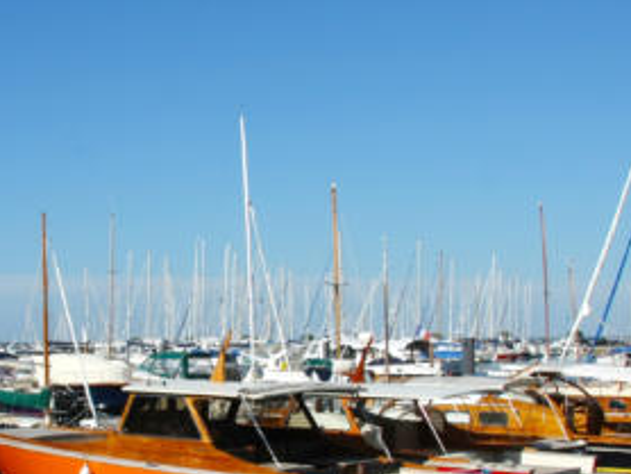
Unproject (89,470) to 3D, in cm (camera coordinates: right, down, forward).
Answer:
(-343, 355, 1620)

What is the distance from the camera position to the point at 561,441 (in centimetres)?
2201

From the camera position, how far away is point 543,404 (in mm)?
24276

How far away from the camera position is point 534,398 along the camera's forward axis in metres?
24.1

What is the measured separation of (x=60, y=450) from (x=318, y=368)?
1339 inches

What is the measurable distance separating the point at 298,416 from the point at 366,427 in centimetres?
183

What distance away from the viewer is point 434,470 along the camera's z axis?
17492 mm

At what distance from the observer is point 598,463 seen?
73.0 feet

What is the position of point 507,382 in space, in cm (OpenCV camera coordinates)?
(372, 285, 2148)

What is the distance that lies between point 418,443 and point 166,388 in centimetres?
648

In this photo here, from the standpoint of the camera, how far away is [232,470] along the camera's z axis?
15371mm

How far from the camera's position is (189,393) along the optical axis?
16.2 metres

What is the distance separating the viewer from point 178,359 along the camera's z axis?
5167 centimetres

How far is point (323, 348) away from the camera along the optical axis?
203 feet

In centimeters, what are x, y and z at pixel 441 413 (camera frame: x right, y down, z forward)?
(268, 380, 2337)
